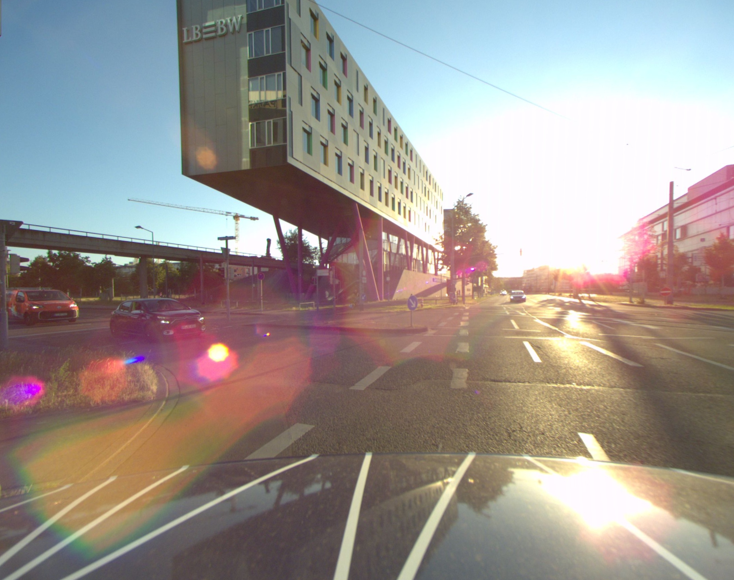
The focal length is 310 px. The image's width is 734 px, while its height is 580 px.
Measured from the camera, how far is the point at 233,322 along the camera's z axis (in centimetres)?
1709

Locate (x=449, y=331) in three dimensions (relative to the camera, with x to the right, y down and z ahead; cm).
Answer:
(331, 165, 1218)

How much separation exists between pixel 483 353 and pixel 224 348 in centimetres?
757

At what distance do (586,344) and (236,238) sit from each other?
51.2 feet

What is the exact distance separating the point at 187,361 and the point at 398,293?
42.1 metres

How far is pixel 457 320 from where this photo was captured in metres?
16.1

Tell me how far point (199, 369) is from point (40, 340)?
992cm

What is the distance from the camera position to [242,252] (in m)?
47.7

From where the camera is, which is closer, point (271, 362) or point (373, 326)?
point (271, 362)

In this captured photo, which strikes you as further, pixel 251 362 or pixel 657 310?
pixel 657 310

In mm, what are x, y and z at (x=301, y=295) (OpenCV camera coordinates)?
(-10414, 950, 48932)

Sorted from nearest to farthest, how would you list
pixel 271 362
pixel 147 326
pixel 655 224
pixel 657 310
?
pixel 271 362
pixel 147 326
pixel 657 310
pixel 655 224

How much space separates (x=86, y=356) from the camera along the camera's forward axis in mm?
8177

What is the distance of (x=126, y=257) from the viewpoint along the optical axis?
115 ft

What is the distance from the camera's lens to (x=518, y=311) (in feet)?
66.6

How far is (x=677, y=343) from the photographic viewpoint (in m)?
8.12

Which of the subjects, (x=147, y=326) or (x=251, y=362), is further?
(x=147, y=326)

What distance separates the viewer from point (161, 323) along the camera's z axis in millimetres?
9958

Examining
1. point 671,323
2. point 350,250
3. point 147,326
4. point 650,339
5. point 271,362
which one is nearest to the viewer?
point 271,362

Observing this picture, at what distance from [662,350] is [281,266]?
5387 centimetres

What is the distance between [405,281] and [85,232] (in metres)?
40.6

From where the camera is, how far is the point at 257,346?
382 inches

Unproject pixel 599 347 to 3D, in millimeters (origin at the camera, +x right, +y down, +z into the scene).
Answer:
(6378, 1574, 8256)
